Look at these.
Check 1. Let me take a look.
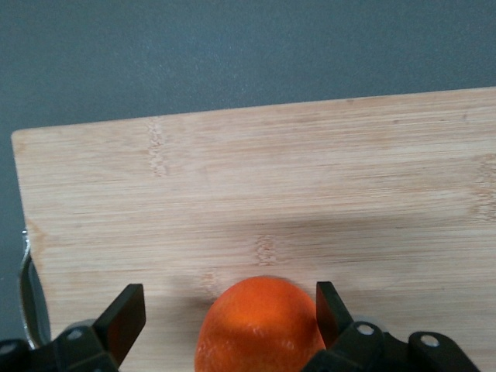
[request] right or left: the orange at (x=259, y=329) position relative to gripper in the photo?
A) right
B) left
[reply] A)
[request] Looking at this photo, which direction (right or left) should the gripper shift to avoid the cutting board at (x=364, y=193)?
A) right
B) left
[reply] B)
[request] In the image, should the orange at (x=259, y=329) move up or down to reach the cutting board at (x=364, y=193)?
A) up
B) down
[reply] A)
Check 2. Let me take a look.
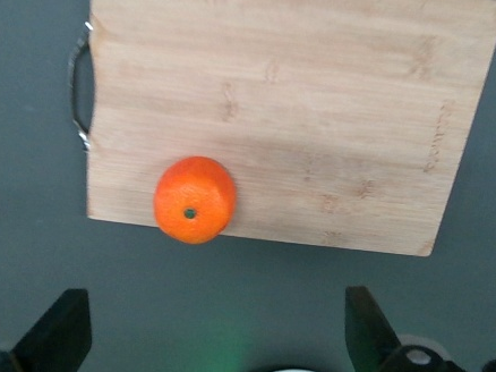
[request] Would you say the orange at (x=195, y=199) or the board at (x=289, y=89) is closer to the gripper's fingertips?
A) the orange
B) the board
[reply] A)
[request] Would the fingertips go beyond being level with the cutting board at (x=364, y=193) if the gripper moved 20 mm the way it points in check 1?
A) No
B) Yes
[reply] B)
